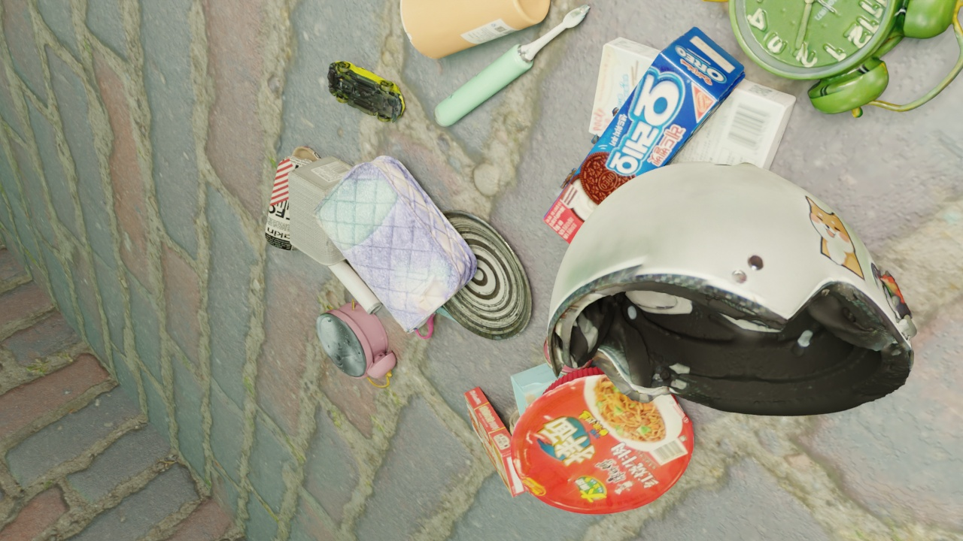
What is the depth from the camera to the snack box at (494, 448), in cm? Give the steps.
Edge pixels: (470, 389), (523, 492)
Actual span across the line of sight ≈ 15.6 cm
Span in pixels = √((523 - 470)² + (492 - 389)²) = 116 px
Focal length ≈ 690 px
Depth = focal length · actual span / span in pixels = 690 · 15.6 / 116 = 92.8 cm
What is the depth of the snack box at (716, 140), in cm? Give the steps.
Edge pixels: (597, 80), (780, 142)
Actual span across the line of sight ≈ 15.9 cm
Span in pixels = √((780 - 597)² + (142 - 80)²) = 193 px
Depth = focal length · actual span / span in pixels = 690 · 15.9 / 193 = 56.8 cm
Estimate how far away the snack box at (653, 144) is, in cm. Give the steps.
Edge pixels: (719, 46), (553, 230)
Actual span across the line of sight ≈ 20.4 cm
Span in pixels = √((719 - 553)² + (230 - 46)²) = 248 px
Depth = focal length · actual span / span in pixels = 690 · 20.4 / 248 = 56.8 cm
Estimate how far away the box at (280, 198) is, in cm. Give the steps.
Edge pixels: (303, 146), (274, 246)
Actual span across the line of sight ≈ 15.4 cm
Span in pixels = √((303 - 274)² + (246 - 146)²) = 104 px
Depth = focal length · actual span / span in pixels = 690 · 15.4 / 104 = 102.2 cm
